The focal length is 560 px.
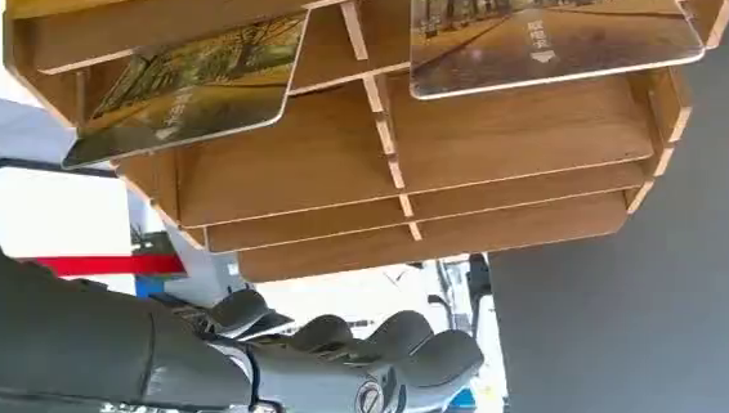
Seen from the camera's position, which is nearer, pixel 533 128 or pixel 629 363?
pixel 533 128

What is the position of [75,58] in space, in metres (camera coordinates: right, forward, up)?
(-0.087, 0.159, 0.044)

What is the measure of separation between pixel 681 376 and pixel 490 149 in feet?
0.566

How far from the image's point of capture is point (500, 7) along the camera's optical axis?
12.8cm

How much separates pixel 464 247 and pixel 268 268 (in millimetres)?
103

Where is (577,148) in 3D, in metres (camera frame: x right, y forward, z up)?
(0.085, 0.229, 0.024)

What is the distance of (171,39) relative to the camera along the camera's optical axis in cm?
15.3

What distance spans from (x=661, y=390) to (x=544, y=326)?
64 millimetres

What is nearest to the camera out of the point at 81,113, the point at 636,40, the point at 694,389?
the point at 636,40

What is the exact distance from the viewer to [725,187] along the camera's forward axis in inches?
12.40

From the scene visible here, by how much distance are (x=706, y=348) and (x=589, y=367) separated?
0.190 feet

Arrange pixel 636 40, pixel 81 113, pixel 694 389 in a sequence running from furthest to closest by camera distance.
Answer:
pixel 694 389
pixel 81 113
pixel 636 40

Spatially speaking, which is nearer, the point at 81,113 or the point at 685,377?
the point at 81,113

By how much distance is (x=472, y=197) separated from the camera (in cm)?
25.5

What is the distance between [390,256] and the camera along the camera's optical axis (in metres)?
0.285

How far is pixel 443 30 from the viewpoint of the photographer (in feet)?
0.418

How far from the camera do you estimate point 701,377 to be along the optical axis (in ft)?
0.987

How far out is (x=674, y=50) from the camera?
0.106m

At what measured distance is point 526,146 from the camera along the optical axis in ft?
0.759

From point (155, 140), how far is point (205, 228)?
0.162m

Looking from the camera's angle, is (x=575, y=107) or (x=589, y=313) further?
(x=589, y=313)

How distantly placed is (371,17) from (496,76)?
7.3cm

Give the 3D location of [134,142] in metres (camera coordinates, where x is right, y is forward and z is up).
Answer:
(-0.052, 0.122, 0.015)
